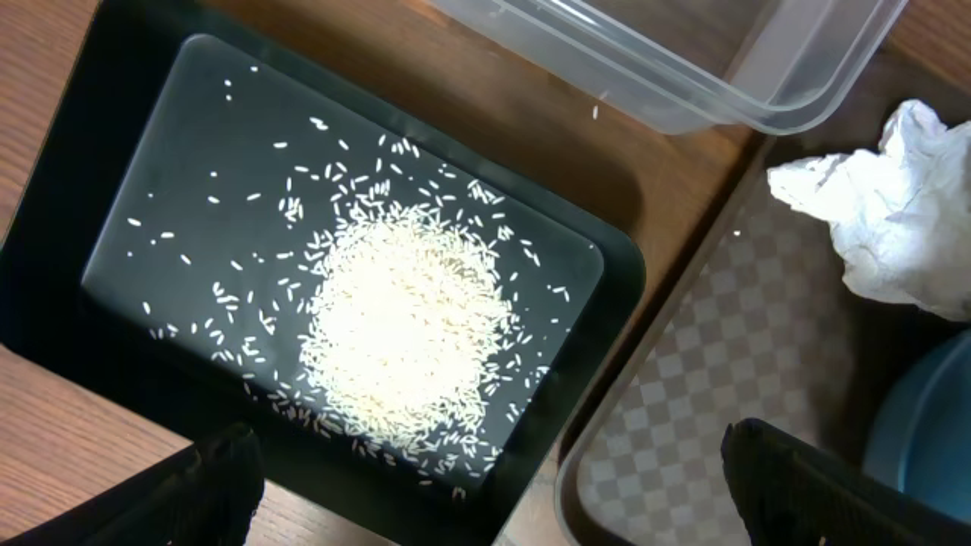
With pixel x growing to the right, is the gripper's x-coordinate larger or smaller than the tissue's in the camera image?
(A) smaller (B) larger
Answer:
(A)
If every pixel's y were replaced by height minus y, which side would the tissue land on, left or right?
(A) right (B) left
Answer:
(A)
On a centred gripper, which side is a bumper pad against the shallow black tray at (99, 351) least needed, left or right?
(A) right (B) left
Answer:
(A)
